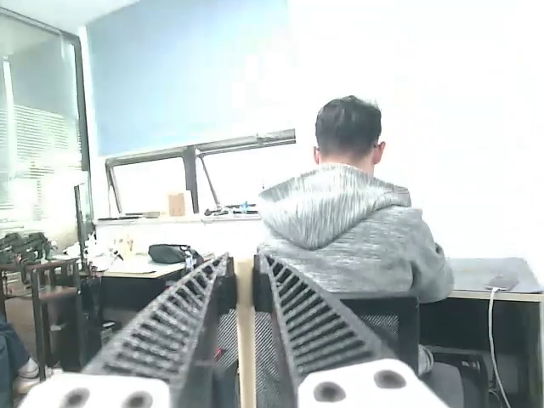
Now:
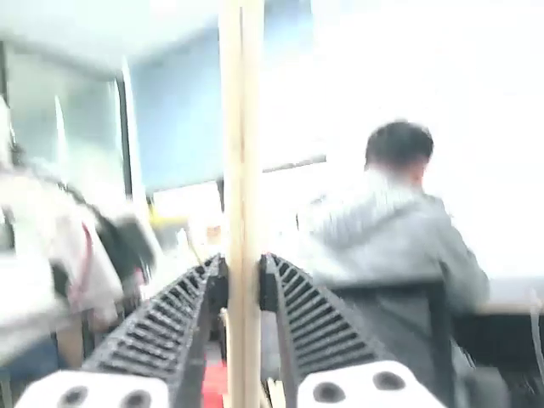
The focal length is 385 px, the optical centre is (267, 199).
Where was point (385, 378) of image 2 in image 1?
on the gripper
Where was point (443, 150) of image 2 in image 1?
[413, 132]
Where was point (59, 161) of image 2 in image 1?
[8, 122]
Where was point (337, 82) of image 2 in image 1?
[309, 53]
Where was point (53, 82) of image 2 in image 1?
[0, 37]
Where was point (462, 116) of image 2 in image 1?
[435, 97]
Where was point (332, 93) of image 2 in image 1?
[305, 65]
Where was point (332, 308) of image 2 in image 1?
on the gripper
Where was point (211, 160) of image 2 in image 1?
[175, 129]
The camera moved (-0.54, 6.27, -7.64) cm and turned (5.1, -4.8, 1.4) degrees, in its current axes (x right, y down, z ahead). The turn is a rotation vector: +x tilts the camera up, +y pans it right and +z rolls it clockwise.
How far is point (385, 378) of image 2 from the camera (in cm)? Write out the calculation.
Same point in image 1: it moves with the camera, so can't triangulate
Depth by eye ≈ 7.9 cm
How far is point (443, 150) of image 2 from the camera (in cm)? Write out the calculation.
Same point in image 1: (413, 132)
Lens distortion: small
Without the rotation = (413, 132) rotated by (-5.1, 4.8, -1.4) degrees = (448, 161)
Shift in y = 161 − 150 = 11 px
Pixels from centre = 161 − 199 = -38 px
Depth = (focal length × move down − pixels from centre × move ahead) ÷ shift = (385 × 6.27 − (-38) × (-7.64)) ÷ 11 = (2413.95 − 290.32) ÷ 11 = 2123.63 ÷ 11 = 193.1 cm
